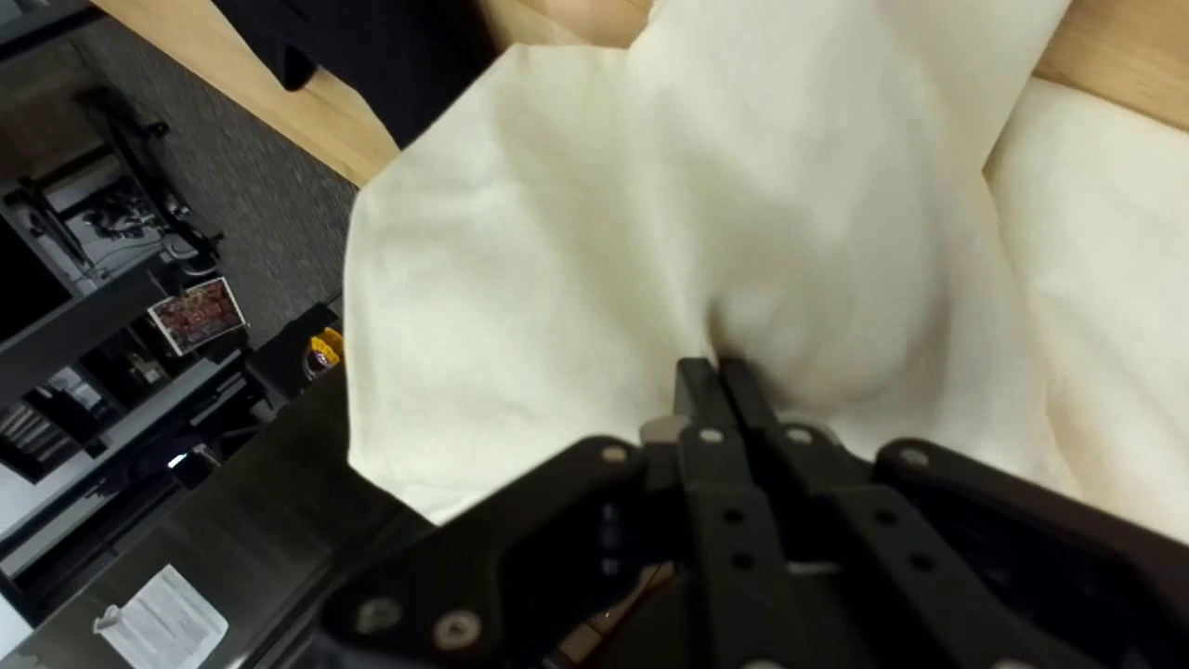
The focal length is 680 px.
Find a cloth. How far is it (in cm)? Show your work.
Position in the image: (699, 193)
Edge pixels: (346, 268), (999, 246)
Apparent size = √((999 − 346)² + (268 − 246)²) = 653 px
Actual size ≈ 17.7 cm
Distance from the camera = focal length × actual size / apparent size = 680 × 17.7 / 653 = 18.4 cm
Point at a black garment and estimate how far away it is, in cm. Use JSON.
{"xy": [406, 49], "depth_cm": 27.8}
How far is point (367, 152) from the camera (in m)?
0.435
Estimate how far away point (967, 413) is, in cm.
17.2
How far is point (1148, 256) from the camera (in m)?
0.187
